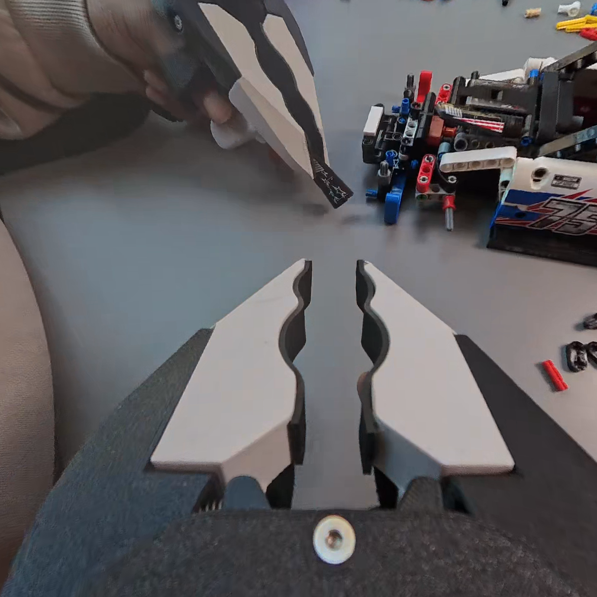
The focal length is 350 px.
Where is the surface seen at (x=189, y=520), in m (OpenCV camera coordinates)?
(-0.015, 0.033, 0.054)

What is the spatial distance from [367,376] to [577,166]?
0.162 metres

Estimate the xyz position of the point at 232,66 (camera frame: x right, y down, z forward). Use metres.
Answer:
(-0.032, -0.121, 0.185)

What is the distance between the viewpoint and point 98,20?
243 millimetres

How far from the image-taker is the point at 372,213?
0.225 m

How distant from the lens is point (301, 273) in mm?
121

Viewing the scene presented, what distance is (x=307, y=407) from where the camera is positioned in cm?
18.3

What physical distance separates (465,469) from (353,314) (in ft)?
0.463

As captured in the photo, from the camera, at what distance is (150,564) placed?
50 mm

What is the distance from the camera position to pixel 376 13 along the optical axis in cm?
31.2

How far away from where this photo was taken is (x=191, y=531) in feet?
0.173

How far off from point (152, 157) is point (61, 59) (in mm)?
84

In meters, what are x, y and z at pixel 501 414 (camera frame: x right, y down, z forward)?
(0.043, 0.024, 0.068)

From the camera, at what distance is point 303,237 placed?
22.8cm

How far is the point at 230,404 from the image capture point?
0.076 meters

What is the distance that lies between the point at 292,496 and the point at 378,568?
135mm
